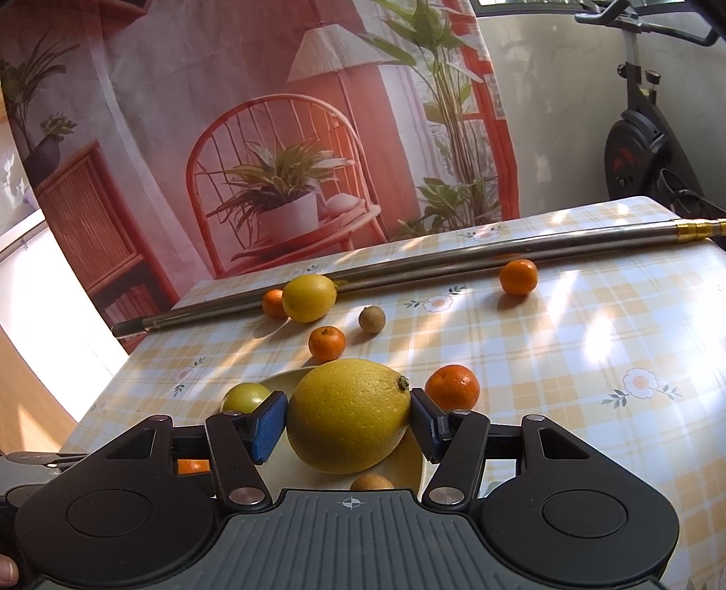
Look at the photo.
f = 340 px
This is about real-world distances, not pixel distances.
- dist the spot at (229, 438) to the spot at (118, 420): 40.1 cm
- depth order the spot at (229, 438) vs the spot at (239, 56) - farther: The spot at (239, 56)
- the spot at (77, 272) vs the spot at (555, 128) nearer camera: The spot at (77, 272)
